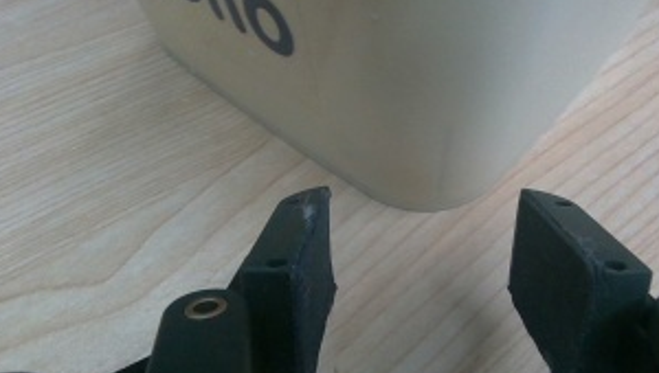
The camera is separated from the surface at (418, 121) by ten centimetres.
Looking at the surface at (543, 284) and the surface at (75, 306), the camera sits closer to the surface at (543, 284).
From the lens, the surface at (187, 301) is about seven centimetres away.
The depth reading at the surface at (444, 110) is ten centimetres.
